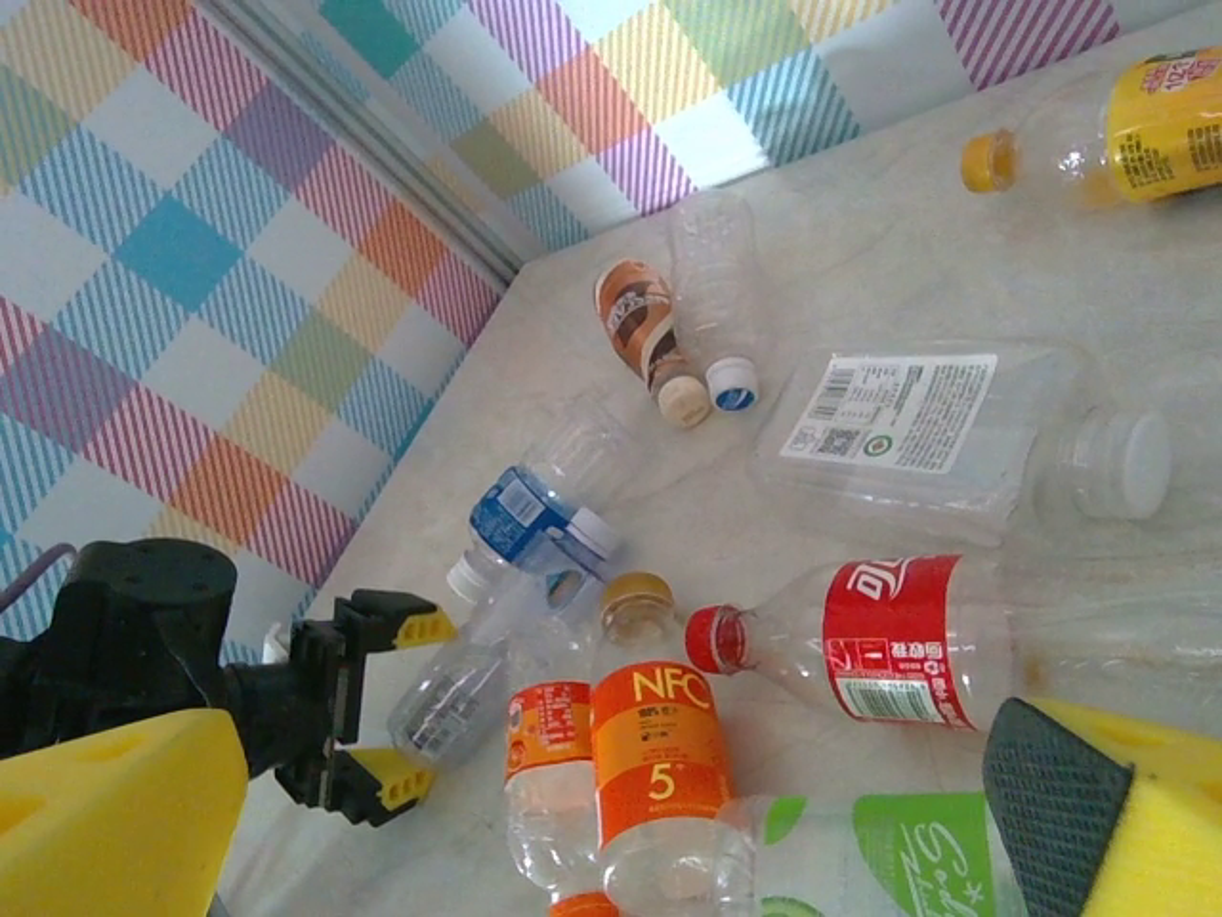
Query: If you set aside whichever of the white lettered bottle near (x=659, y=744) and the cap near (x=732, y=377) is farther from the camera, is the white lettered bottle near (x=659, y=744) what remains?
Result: Yes
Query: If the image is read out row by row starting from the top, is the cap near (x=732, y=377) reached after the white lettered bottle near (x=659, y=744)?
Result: No
